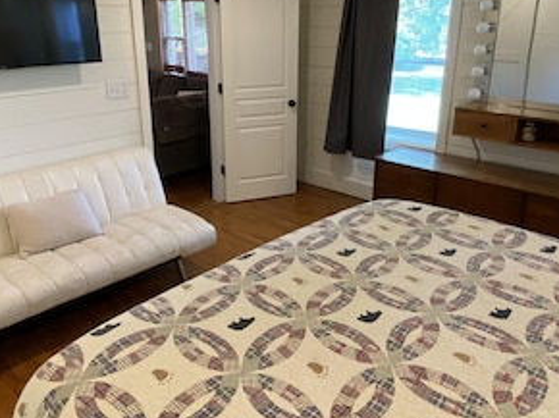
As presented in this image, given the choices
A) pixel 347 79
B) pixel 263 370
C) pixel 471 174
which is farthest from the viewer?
pixel 347 79

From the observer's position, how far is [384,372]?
131cm

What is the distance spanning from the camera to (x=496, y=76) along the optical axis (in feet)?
11.0

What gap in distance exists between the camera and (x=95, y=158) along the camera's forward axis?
3051 millimetres

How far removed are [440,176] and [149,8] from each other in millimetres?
4982

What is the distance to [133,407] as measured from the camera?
1183mm

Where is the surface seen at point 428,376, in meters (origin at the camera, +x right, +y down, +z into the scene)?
(0.38, 0.43, 1.29)

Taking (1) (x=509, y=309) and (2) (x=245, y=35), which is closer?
(1) (x=509, y=309)

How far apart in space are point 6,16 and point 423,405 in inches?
109

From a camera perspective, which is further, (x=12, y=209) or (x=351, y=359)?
(x=12, y=209)

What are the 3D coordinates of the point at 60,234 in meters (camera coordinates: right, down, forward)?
(-1.19, 0.12, 2.61)

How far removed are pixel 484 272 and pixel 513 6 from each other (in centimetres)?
229

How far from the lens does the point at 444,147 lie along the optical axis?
383 centimetres

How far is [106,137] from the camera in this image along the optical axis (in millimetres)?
3288

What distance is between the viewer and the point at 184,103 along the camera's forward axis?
448 centimetres

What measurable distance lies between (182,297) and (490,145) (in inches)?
111

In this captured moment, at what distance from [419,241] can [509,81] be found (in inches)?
76.8

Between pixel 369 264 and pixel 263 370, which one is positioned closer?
pixel 263 370

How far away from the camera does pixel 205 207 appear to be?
4.16m

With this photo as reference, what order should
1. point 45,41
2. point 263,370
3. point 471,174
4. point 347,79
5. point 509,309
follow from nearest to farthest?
point 263,370 < point 509,309 < point 45,41 < point 471,174 < point 347,79

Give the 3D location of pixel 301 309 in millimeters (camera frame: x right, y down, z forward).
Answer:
(69, 312, 1573)

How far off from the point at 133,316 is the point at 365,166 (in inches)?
127

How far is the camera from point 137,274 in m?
2.87
